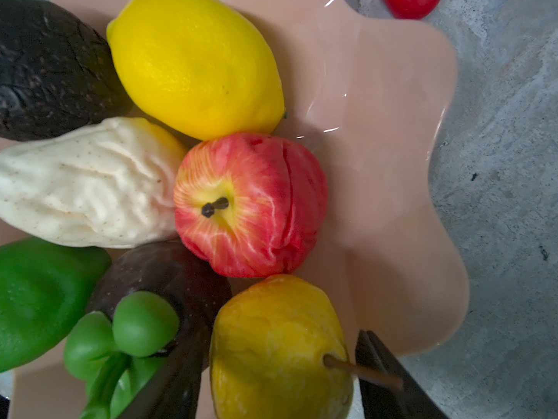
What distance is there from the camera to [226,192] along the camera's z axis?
103mm

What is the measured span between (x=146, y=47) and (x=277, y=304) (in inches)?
4.35

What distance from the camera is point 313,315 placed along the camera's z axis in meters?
0.092

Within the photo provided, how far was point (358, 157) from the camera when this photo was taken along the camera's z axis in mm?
140

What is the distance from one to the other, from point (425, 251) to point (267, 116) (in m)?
0.092

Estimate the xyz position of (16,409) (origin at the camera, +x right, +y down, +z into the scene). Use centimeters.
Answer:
(-11.5, 8.1, 11.7)

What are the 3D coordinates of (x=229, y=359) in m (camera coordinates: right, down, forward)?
(-0.016, 0.046, 0.088)

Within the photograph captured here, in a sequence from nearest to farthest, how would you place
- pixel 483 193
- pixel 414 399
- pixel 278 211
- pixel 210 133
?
pixel 414 399, pixel 278 211, pixel 210 133, pixel 483 193

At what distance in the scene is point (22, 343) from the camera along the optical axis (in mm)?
102

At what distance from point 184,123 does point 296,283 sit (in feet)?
0.277

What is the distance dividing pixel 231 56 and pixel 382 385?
0.396 ft

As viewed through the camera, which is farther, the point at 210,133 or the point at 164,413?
the point at 210,133

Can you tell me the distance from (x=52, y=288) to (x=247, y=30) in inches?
5.15

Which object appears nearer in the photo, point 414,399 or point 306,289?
point 414,399

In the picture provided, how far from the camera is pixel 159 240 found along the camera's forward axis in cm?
12.3

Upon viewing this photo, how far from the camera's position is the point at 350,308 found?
12.6cm

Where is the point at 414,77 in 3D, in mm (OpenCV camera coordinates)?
(60, -55, 113)

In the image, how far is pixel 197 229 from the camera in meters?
0.105

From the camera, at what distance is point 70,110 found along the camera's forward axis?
109 millimetres

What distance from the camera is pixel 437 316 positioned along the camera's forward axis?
10.0cm

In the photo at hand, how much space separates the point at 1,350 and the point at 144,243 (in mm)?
58

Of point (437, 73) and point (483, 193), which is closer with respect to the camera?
point (437, 73)

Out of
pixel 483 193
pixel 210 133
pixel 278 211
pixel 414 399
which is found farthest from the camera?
pixel 483 193
